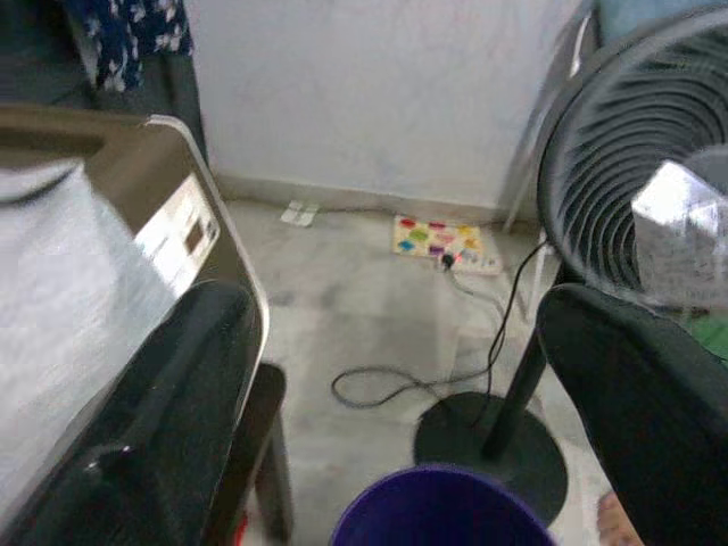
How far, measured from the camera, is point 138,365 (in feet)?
0.219

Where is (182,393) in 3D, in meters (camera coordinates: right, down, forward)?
(-0.026, 0.016, 0.064)

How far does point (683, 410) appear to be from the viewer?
63 millimetres

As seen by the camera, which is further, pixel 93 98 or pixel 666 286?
pixel 93 98

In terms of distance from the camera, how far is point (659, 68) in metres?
0.362

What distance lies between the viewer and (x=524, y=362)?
0.746m

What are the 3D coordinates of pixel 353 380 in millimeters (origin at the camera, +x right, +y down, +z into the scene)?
(-32, 235, 1028)

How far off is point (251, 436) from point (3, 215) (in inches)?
12.87

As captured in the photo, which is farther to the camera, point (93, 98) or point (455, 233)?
point (455, 233)

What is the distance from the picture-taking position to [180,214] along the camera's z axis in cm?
30.2

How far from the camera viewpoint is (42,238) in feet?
0.609

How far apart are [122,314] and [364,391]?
0.862 meters

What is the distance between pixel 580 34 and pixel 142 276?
1238mm

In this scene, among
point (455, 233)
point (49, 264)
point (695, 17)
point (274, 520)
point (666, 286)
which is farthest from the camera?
point (455, 233)

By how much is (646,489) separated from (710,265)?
261 mm

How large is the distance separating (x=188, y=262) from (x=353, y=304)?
909mm

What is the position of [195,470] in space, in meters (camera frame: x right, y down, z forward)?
(-0.027, 0.030, 0.071)

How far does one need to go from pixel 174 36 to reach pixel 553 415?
1.169 meters

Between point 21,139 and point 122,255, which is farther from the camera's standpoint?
point 21,139

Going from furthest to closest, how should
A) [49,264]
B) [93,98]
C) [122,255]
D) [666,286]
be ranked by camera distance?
[93,98] → [666,286] → [122,255] → [49,264]

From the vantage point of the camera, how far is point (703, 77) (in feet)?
1.186

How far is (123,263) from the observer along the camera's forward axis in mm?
206

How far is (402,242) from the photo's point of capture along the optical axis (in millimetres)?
1416
